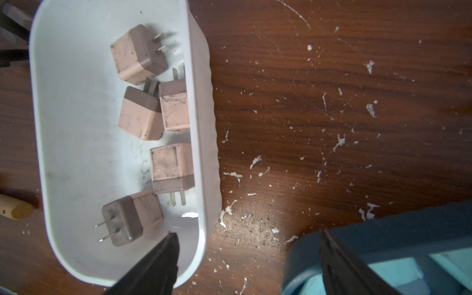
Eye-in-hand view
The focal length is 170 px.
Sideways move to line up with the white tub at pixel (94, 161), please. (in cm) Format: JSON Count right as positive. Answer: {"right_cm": -17.3}
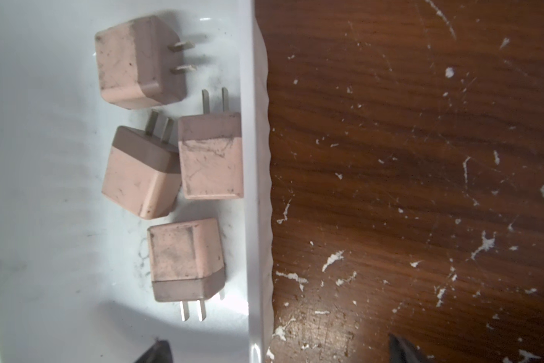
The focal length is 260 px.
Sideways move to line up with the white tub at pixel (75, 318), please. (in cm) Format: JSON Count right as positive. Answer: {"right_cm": -14.0}
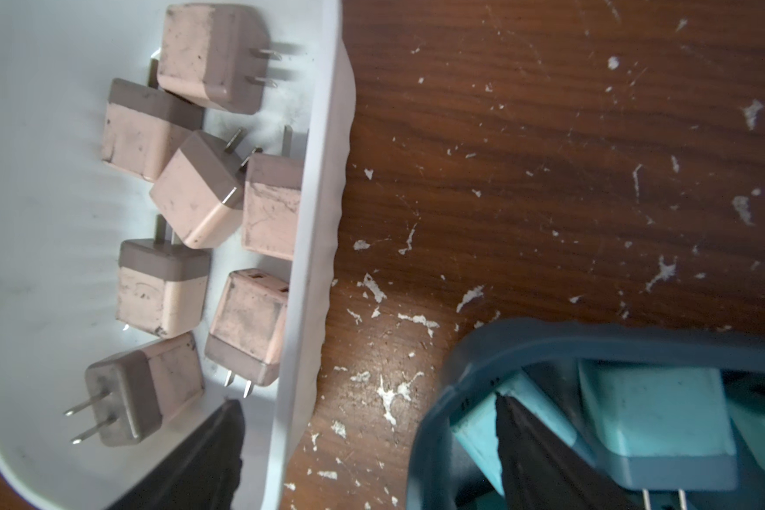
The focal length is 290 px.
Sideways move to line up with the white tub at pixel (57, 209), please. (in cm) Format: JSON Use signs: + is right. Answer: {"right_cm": -16.7}
